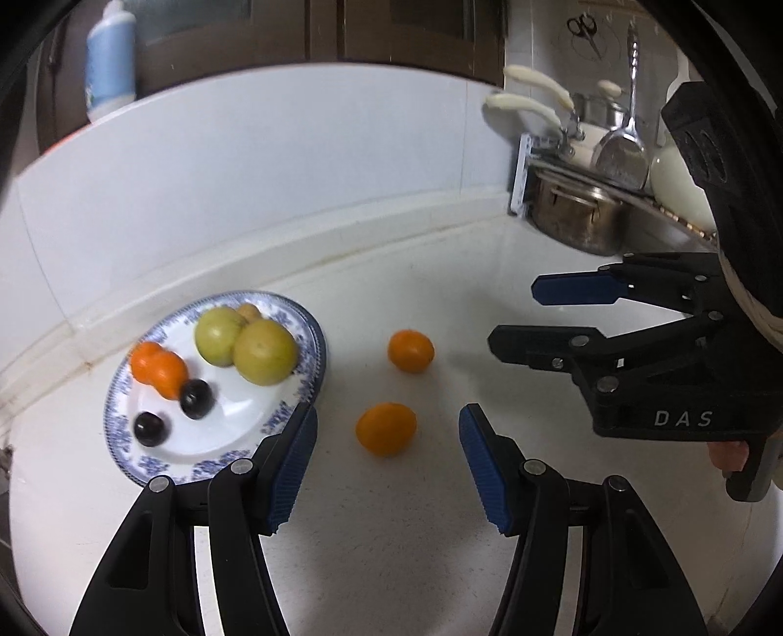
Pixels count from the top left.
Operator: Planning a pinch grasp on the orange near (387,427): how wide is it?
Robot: 3.2 cm
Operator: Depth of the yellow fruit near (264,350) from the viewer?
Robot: 19.5 cm
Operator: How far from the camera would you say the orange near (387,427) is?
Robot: 16.8 cm
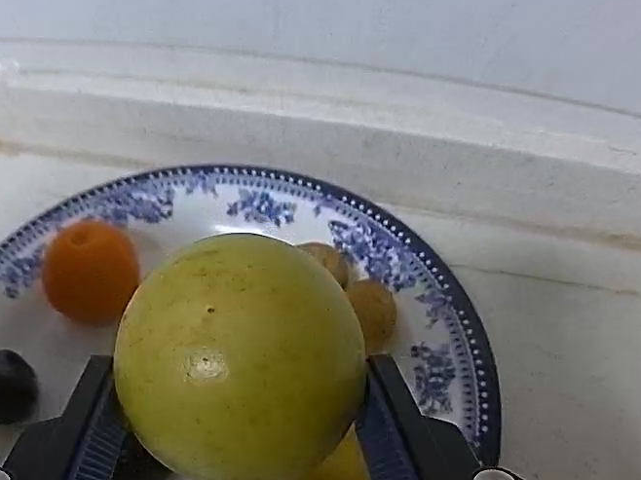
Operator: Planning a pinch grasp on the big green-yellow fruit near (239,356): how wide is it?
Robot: 4.5 cm
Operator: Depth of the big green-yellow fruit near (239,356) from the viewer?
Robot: 9.6 cm
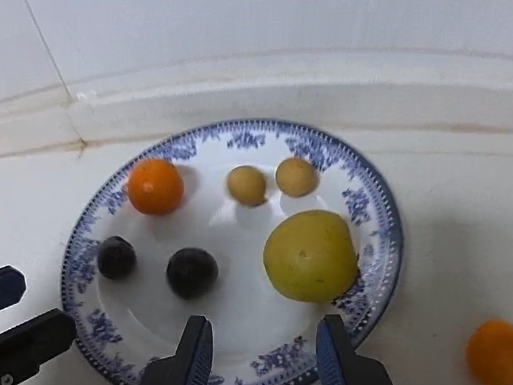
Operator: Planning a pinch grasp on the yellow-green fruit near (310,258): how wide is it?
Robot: 4.5 cm
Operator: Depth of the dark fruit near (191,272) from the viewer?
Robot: 21.4 cm
